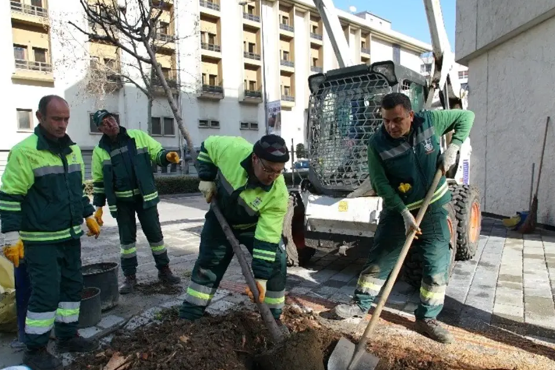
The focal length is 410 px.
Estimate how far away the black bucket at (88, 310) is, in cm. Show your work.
Edges: (92, 287), (88, 327)
True span: about 34.0 cm
Span in pixels = sqrt((92 - 88)^2 + (327 - 287)^2) = 40 px
Distance from the camera = focal length * true span / span in pixels = 410 * 34.0 / 40 = 348.5 cm
